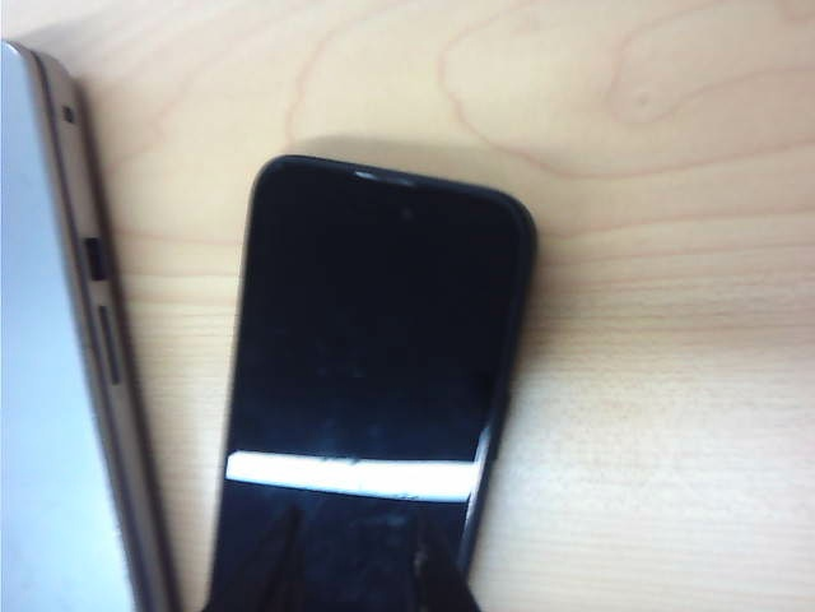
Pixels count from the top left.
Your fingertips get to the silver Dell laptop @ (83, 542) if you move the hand 4 inches left, 3 inches down and 2 inches forward.
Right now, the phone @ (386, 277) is 3 inches from the gripper tips.
